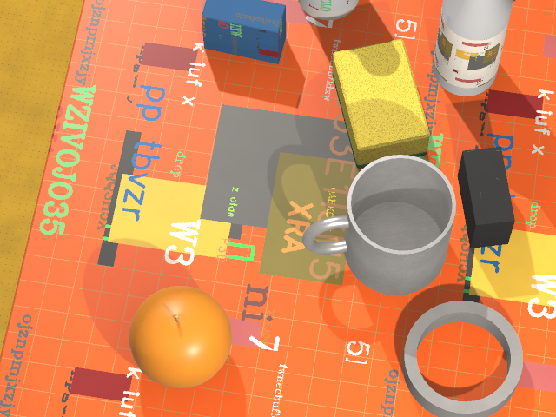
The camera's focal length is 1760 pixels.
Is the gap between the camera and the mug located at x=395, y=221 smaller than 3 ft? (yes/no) no
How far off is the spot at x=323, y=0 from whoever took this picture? 5.0 ft
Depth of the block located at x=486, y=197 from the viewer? 4.7 ft
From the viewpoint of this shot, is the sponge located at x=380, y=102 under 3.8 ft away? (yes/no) no
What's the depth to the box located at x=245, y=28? 4.9 ft
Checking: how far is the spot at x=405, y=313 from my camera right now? 4.8 ft
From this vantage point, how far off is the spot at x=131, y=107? 5.0 ft
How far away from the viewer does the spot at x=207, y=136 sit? 5.0 ft
